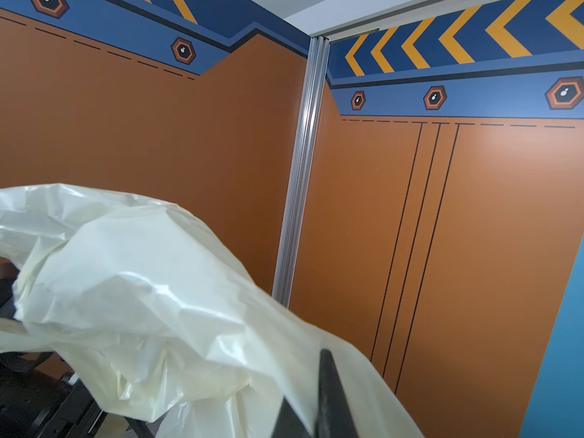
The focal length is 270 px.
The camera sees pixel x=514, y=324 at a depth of 40.8 cm.
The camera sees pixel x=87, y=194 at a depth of 13.8 cm.
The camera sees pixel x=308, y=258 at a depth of 81.2 cm.
